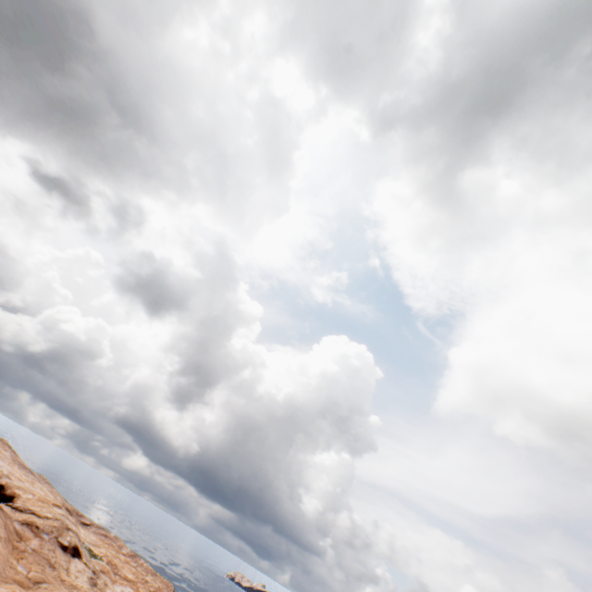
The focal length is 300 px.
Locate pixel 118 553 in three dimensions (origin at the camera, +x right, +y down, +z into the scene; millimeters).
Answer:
(-26986, 39246, 45094)

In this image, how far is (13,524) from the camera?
24641 mm

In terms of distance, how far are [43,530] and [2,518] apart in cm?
490

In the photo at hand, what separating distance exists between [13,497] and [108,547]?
23.6 metres

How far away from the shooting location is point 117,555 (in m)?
44.5

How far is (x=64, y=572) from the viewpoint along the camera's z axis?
25609mm

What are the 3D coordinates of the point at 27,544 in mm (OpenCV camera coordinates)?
(-22412, 20714, 24688)

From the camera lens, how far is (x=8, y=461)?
41.4m

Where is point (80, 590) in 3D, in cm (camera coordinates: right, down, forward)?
(-1810, 2479, 2491)

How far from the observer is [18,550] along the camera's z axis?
2370 cm

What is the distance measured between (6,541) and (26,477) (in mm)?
24493

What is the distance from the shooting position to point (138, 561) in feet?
154

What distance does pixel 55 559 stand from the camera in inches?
1017

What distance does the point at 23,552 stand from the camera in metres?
24.0

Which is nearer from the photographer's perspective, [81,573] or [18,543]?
[18,543]

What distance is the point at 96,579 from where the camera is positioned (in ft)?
93.1

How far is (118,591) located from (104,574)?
9.32ft

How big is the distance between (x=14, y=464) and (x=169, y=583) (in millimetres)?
29661

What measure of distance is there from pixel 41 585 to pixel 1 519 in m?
5.88
